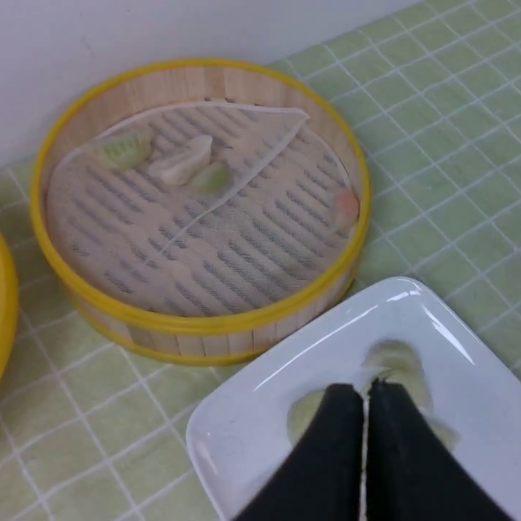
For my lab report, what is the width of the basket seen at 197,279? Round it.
~26 cm
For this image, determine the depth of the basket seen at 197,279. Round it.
~52 cm
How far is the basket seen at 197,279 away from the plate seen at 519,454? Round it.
~28 cm
